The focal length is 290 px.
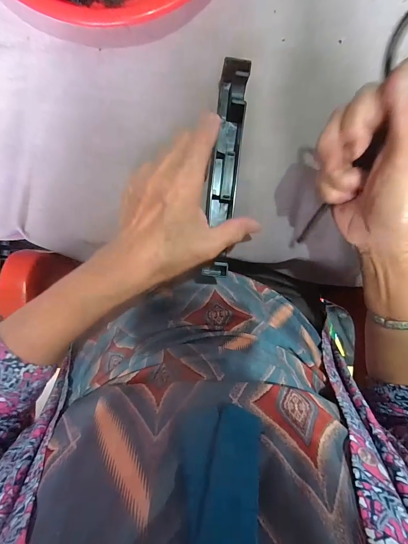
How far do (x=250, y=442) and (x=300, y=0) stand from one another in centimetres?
39.2

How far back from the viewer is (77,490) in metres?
0.155

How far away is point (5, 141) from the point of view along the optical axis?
28.3 centimetres

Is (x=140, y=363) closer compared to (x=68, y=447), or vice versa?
(x=68, y=447)

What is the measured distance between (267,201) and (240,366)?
0.545 feet

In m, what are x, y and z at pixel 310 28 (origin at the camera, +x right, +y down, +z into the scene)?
(0.106, -0.243, 0.290)

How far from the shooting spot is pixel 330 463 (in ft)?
0.585

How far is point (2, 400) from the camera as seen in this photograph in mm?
245

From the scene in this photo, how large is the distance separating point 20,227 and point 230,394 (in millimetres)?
253

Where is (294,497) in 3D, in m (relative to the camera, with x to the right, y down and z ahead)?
(0.050, 0.123, 0.160)

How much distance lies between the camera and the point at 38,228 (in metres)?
0.293

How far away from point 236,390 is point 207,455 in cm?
5.4

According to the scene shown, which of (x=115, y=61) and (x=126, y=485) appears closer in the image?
(x=126, y=485)

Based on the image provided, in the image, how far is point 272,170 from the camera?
298 mm

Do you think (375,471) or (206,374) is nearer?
(375,471)

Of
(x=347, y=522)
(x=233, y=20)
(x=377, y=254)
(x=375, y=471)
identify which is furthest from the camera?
(x=233, y=20)

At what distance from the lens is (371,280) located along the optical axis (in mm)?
248

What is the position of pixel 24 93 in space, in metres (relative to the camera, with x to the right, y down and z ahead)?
(-0.173, -0.172, 0.281)

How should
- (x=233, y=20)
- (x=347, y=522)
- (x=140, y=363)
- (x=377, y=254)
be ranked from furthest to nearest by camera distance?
(x=233, y=20) → (x=140, y=363) → (x=377, y=254) → (x=347, y=522)

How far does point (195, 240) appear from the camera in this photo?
0.235 meters

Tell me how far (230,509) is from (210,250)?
169mm

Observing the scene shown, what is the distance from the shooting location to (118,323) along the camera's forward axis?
31.6 centimetres

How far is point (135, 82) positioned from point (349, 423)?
0.350m
